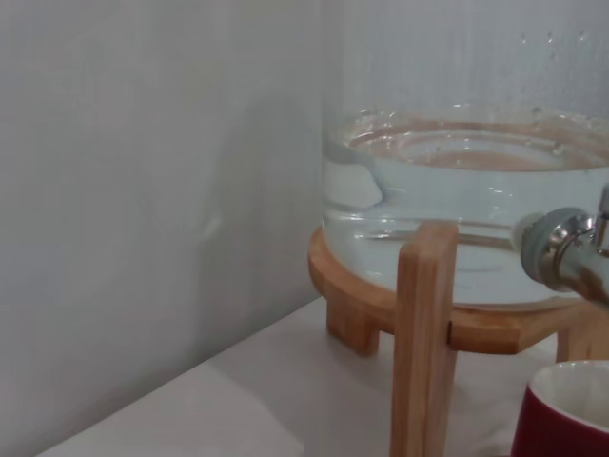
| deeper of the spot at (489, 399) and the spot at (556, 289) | the spot at (489, 399) |
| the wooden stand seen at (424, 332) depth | 21.1 cm |
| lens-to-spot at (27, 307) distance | 29.2 cm |
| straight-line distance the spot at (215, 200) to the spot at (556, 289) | 20.8 cm |
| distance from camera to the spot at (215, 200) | 36.3 cm |
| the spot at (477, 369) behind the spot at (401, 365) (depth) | 14.9 cm |
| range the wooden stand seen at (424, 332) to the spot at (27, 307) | 19.9 cm |
